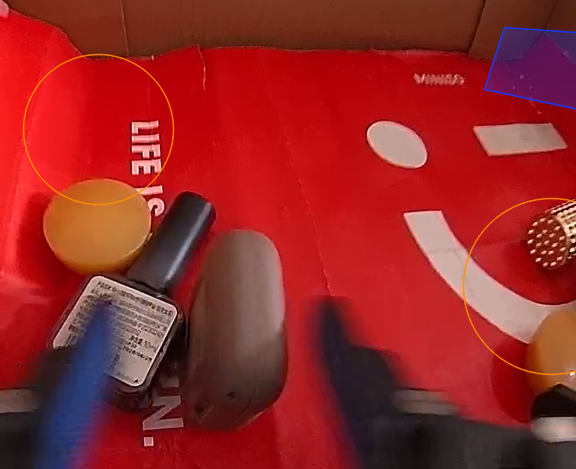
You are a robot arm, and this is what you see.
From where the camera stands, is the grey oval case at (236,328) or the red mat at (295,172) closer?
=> The grey oval case.
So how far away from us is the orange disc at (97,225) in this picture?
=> ~15.3 cm.
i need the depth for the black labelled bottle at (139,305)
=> ~13.6 cm.
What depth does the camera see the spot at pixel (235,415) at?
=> ~12.3 cm.
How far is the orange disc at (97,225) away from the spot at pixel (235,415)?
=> ~7.8 cm.
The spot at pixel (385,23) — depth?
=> ~25.7 cm.
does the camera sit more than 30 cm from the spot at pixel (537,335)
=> No.
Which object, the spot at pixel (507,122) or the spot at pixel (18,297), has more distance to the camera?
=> The spot at pixel (507,122).
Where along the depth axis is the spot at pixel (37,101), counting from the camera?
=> ~18.0 cm.
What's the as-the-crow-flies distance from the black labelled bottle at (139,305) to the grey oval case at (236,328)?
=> ~3.7 cm.
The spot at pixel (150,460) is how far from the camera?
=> ~12.8 cm.
